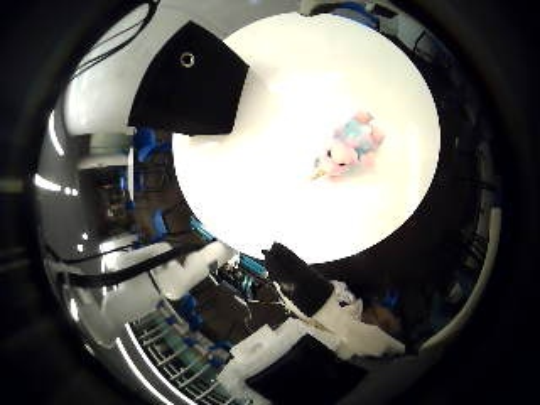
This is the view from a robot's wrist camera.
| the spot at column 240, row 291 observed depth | 67.1 centimetres |
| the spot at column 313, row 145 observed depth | 27.9 centimetres |
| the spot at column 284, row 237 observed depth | 34.2 centimetres |
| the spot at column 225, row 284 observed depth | 75.5 centimetres |
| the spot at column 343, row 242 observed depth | 27.1 centimetres |
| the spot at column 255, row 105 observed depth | 32.7 centimetres |
